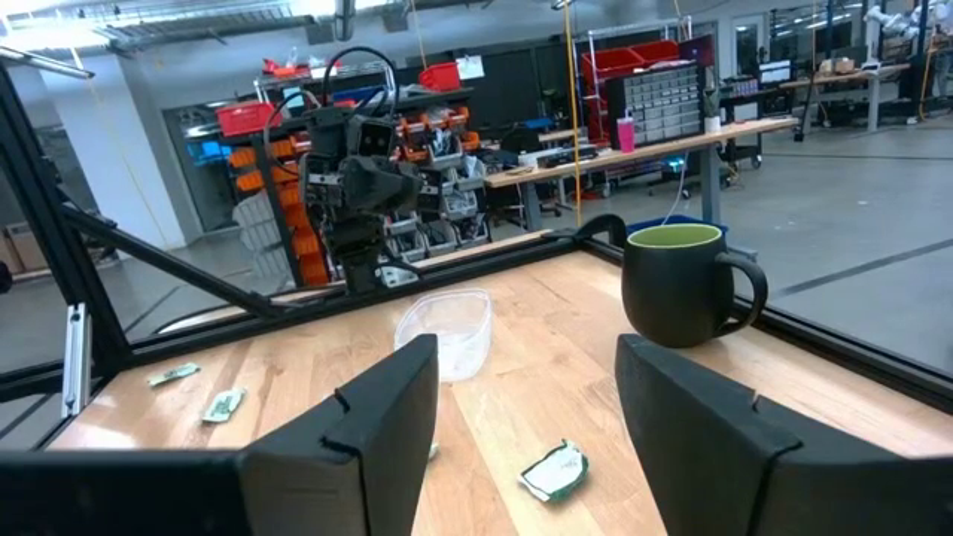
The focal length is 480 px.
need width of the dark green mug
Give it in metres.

0.122m

